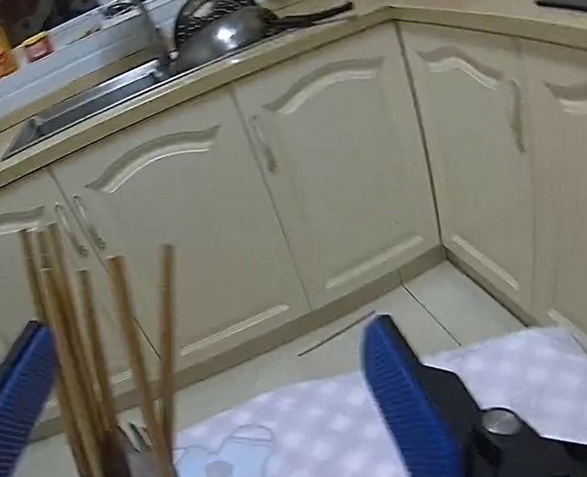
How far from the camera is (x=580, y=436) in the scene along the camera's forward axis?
0.256 metres

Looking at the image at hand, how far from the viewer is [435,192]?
134.4cm

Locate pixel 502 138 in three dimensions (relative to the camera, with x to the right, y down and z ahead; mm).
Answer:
(434, -193, 942)

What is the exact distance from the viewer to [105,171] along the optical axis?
3.308ft

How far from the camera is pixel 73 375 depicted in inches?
7.37

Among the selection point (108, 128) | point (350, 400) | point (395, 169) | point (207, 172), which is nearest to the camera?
point (350, 400)

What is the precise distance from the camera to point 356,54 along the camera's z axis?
3.592ft

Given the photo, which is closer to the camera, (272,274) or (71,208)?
(71,208)

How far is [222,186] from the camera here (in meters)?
1.121

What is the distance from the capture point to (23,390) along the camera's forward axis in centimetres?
8.9

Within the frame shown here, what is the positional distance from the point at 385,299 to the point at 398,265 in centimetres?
11.3

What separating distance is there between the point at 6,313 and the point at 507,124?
1.212 metres

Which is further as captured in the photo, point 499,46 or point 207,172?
point 207,172

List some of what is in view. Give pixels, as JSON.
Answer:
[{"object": "chopsticks", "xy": [144, 380]}]

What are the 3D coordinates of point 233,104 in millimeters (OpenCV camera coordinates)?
(-128, -291, 1048)

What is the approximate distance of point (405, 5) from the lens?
101.6 centimetres

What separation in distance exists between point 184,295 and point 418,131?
0.731 meters

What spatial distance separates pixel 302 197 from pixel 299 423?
0.898 meters
